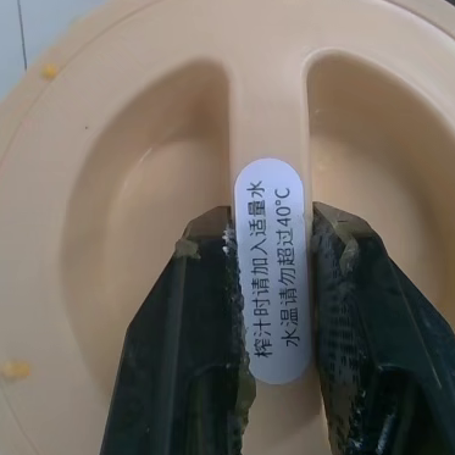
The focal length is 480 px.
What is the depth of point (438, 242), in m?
0.11
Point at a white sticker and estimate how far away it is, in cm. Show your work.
Pixel: (268, 189)
Opposite edges: (267, 159), (279, 383)
Size in the image = sqrt((279 - 267)^2 + (383 - 159)^2) = 224 px
True size ≈ 4.2 cm
Distance = focal length * true size / size in the image = 480 * 4.2 / 224 = 9.0 cm
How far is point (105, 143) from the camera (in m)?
0.11
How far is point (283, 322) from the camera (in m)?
0.09
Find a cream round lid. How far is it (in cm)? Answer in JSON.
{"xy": [323, 65], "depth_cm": 10.9}
